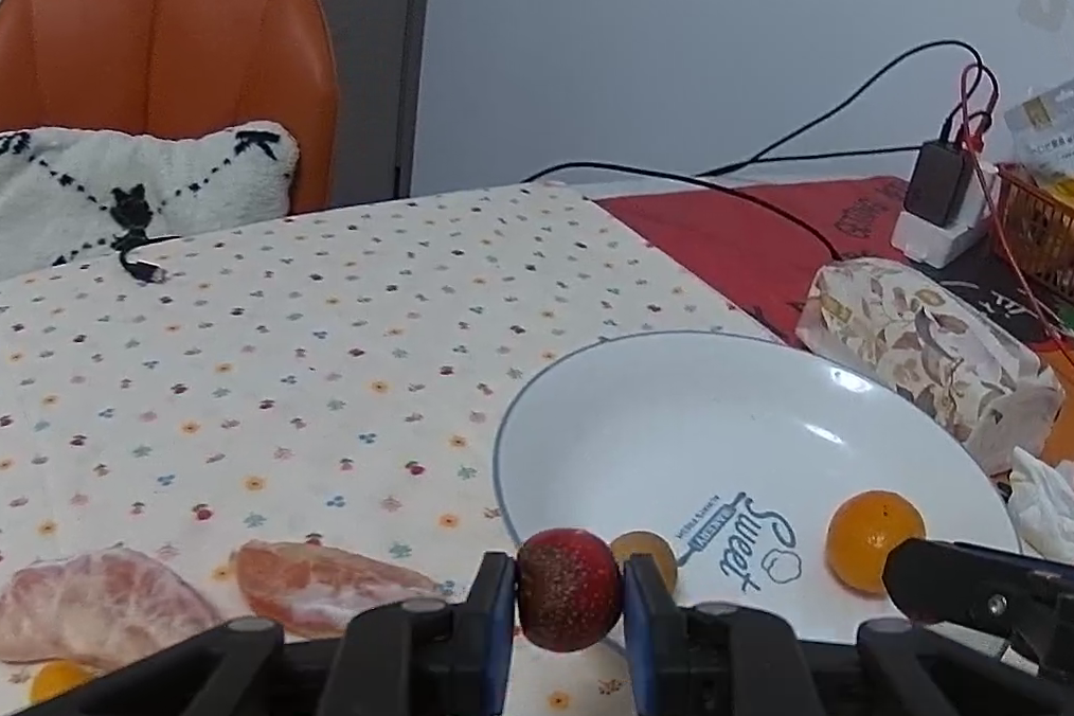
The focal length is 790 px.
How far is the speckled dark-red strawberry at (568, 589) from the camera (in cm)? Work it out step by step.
Actual size ≈ 2.4 cm
Edge pixels: (568, 529), (568, 651)
Size in pixels = 651 − 529 = 122 px
Depth = focal length × actual size / size in pixels = 790 × 2.4 / 122 = 15.5 cm
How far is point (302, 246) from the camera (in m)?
0.463
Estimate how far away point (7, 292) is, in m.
0.376
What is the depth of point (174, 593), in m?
0.221
